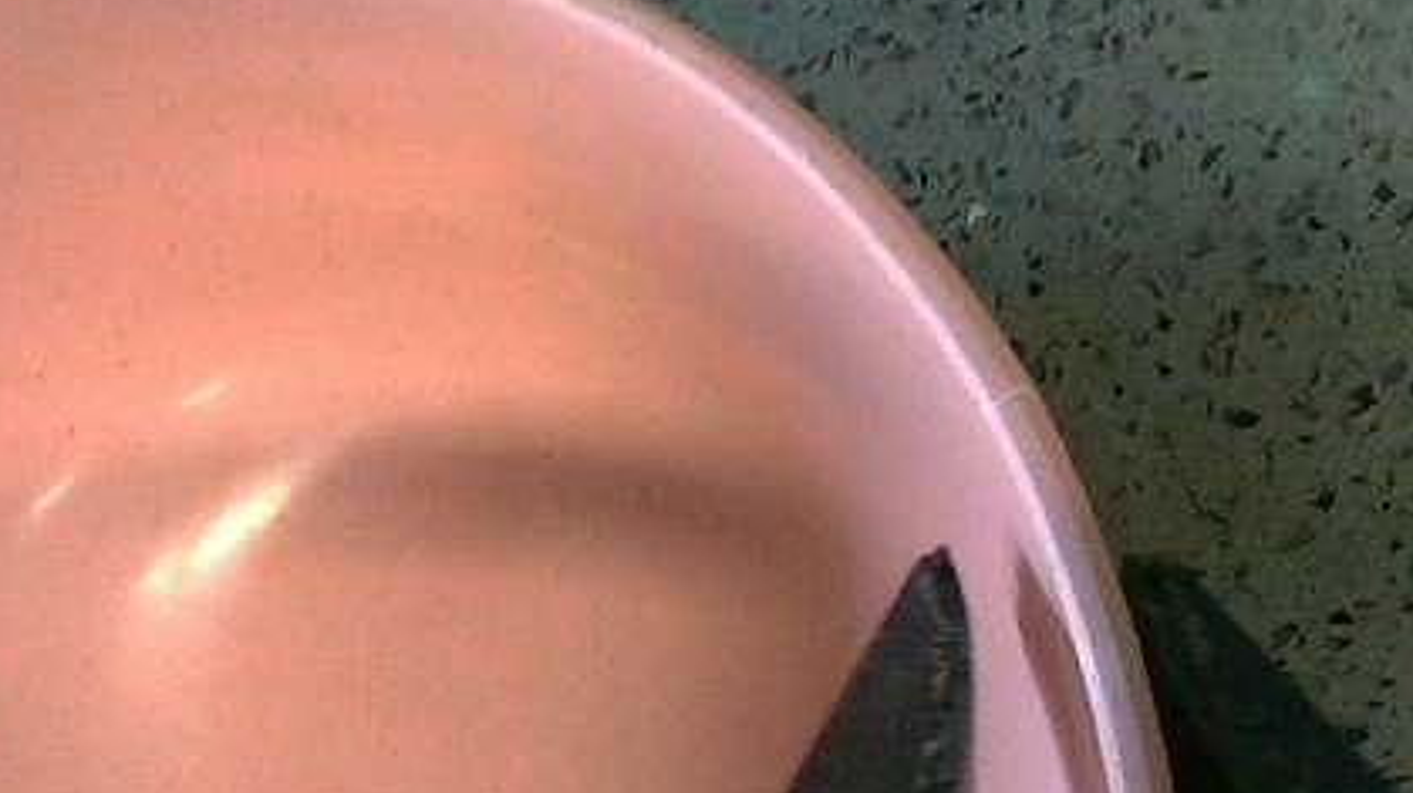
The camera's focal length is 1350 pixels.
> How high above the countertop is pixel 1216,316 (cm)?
0.0 cm.
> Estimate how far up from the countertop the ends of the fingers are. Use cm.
3.1 cm.
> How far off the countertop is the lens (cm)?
13.2 cm.
